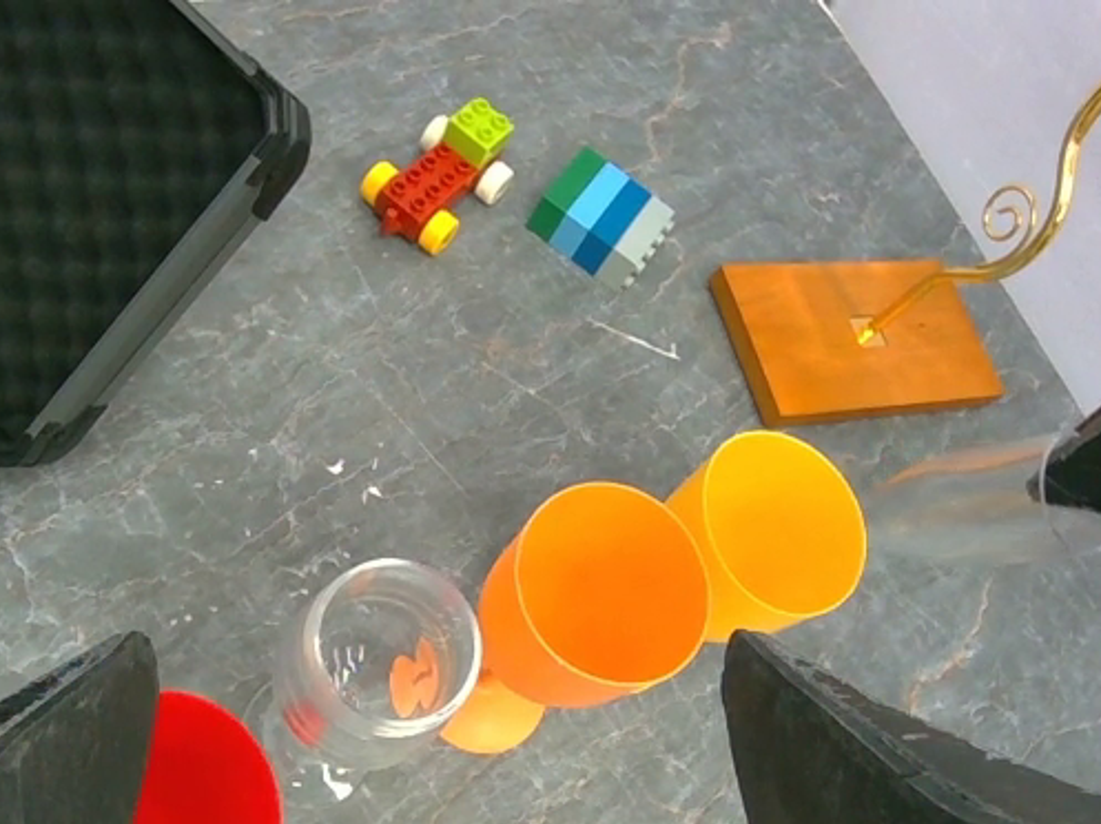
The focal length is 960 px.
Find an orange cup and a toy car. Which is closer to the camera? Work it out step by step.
Orange cup: at (765, 503), depth ≈ 45.3 cm
Toy car: at (413, 193), depth ≈ 59.0 cm
Depths: 45.3 < 59.0
Closer: orange cup
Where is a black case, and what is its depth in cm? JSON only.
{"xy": [9, 165], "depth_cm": 42.6}
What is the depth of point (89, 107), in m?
0.41
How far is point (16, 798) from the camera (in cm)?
9.8
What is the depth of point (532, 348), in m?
0.61
